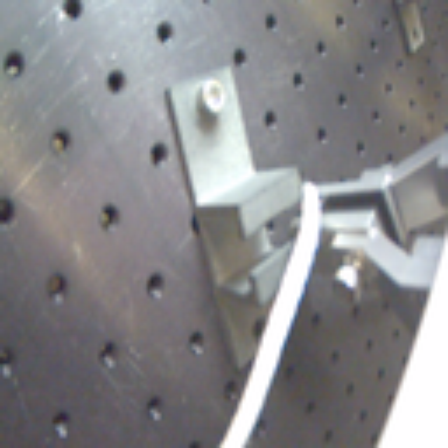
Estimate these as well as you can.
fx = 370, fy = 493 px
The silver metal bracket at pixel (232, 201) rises 28 millimeters from the table.
